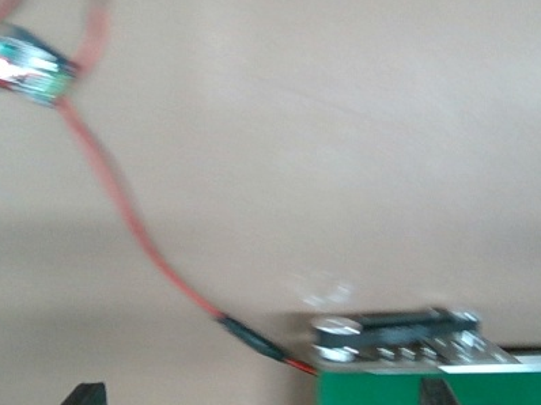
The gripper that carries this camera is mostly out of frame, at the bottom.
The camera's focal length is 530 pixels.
1. What is the projected distance from the fingertips to the small circuit board at pixel (12, 65) along the approach direction in millimetres? Return JSON.
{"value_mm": 195}
2. From the wrist cam's point of view, where is the small circuit board at pixel (12, 65) relative to the gripper's aim, horizontally and vertically in millimetres? Return JSON. Count right and down as positive.
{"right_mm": -180, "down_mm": -130}
